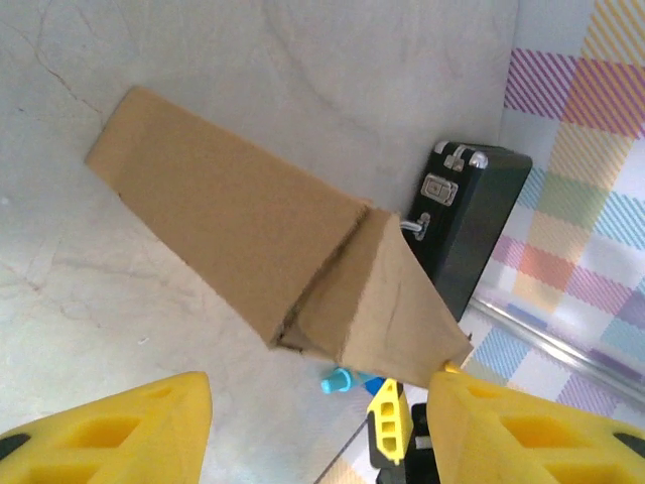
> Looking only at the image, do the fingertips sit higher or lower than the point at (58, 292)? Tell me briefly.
In the image, the fingertips appear lower than the point at (58, 292).
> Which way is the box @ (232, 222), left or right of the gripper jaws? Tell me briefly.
Left, that's it.
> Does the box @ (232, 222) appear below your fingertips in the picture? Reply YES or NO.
NO.
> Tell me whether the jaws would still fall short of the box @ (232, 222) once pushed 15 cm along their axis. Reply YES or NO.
NO.
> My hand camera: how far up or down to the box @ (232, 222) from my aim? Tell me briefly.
Shift 1.7 cm up to line up.
